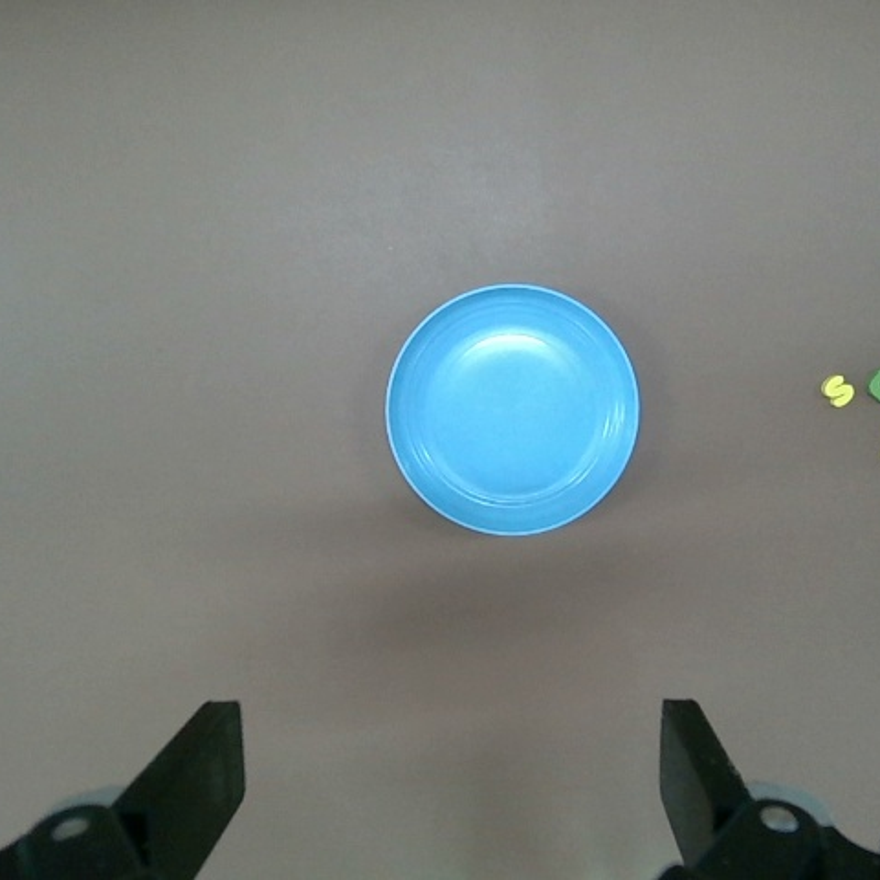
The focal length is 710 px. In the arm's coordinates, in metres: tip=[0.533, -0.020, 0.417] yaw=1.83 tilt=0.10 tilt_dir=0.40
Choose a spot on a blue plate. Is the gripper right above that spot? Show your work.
Blue plate: at (512, 389)
Going straight down, the gripper lands at: (478, 427)
Gap right in the picture ≈ 0.028 m
Gap up in the picture ≈ 0.031 m
Picture right, in the arm's axes = (cos(yaw), sin(yaw)) = (cos(1.83), sin(1.83)) = (-0.256, 0.967)
Picture up, in the arm's axes = (-sin(yaw), cos(yaw)) = (-0.967, -0.256)
Move = gap right * picture right + gap up * picture up = 0.028 * (-0.256, 0.967) + 0.031 * (-0.967, -0.256) = (-0.037, 0.019) m
Goal = tip + move = (0.533, -0.020) + (-0.037, 0.019) = (0.496, -0.001) m
Distance to move = sqrt((-0.037)^2 + 0.019^2) = 0.042 m
Lined up (within 0.02 m)? 0.042 >= 0.02, so no
